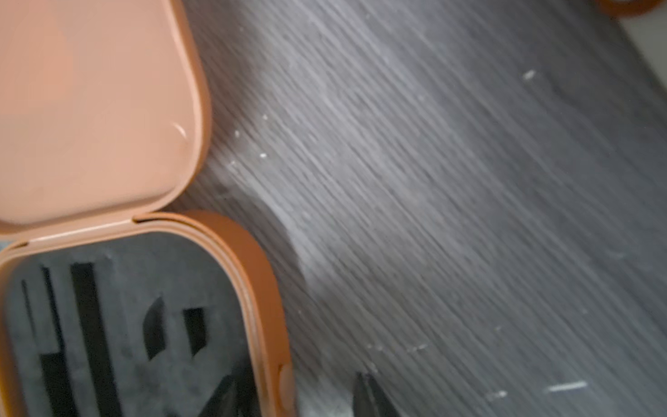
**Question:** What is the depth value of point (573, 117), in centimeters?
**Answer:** Point (573, 117) sits about 8cm away.

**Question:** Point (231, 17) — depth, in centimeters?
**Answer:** The camera is 9cm from point (231, 17).

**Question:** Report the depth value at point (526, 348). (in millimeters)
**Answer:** About 90mm from the camera.

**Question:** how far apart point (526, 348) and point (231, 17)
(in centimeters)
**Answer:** That's roughly 12cm.

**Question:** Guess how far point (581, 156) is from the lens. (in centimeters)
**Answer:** It's 8cm away.

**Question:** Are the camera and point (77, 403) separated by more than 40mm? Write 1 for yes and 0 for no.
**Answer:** 1

